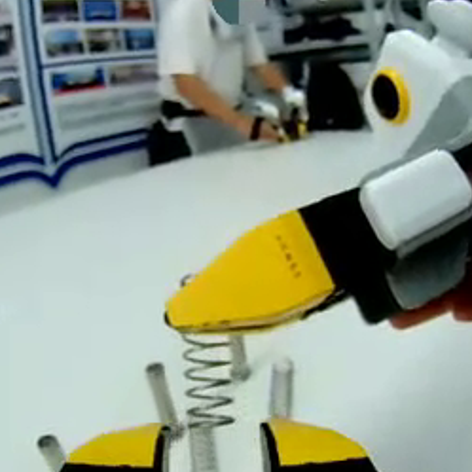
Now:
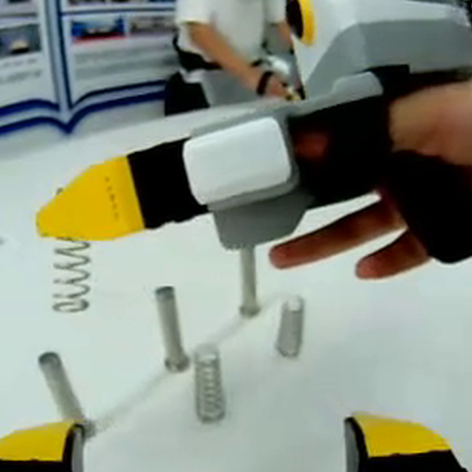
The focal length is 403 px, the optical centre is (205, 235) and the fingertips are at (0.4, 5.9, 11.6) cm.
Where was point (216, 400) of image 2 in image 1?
[211, 468]
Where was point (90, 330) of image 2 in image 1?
[86, 406]
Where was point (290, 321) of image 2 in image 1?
[281, 381]
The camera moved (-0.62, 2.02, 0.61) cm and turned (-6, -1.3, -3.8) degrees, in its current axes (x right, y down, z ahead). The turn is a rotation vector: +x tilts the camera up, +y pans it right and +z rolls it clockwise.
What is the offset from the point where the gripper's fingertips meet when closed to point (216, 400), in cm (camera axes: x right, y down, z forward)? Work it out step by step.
Same point in image 1: (211, 468)
Lens distortion: too large to triangulate
Depth by eye ≈ 21.5 cm
Right of the camera ≈ 0.6 cm
Down from the camera ≈ 9.4 cm
Offset = (right, down, depth) - fingertips = (0.6, 9.4, 21.5) - (0.4, 5.9, 11.6) = (0.2, 3.5, 9.9) cm
Is that point where the fingertips would close? no
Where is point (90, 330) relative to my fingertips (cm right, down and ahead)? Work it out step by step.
Same point in image 1: (86, 406)
Lens distortion: too large to triangulate
Depth by eye ≈ 29.2 cm
Right of the camera ≈ -8.8 cm
Down from the camera ≈ 7.3 cm
Offset = (right, down, depth) - fingertips = (-8.8, 7.3, 29.2) - (0.4, 5.9, 11.6) = (-9.2, 1.4, 17.6) cm
Is that point where the fingertips would close? no
